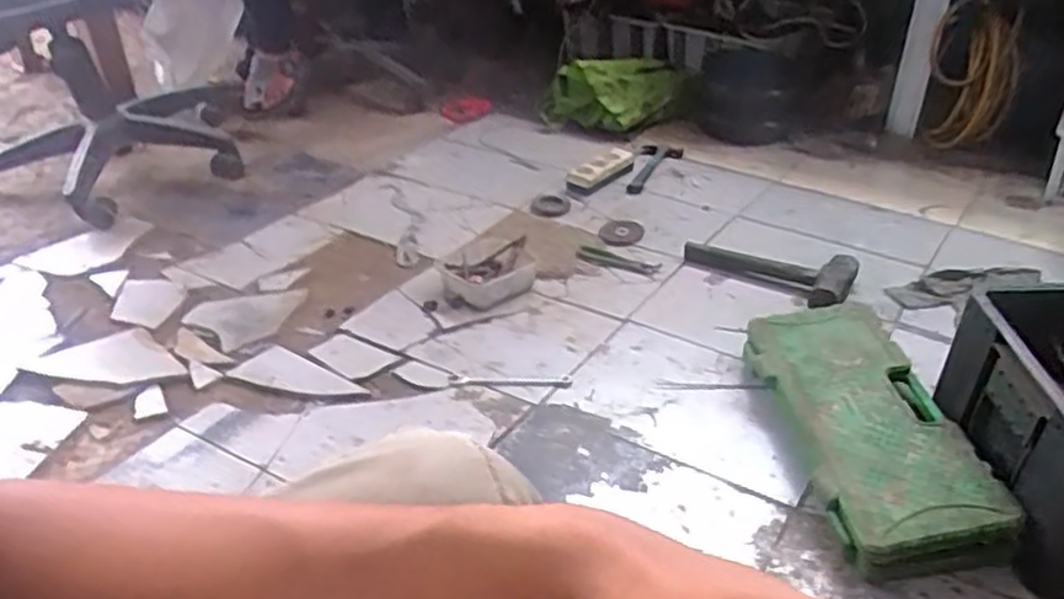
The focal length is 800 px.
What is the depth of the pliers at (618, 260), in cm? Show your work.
Opposite edges: (577, 250), (658, 272)
Physical size across the view ≈ 16.0 cm
Size in pixels = √((658 - 577)² + (272 - 250)²) = 84 px
Depth = focal length × physical size / size in pixels = 800 × 16.0 / 84 = 152.4 cm
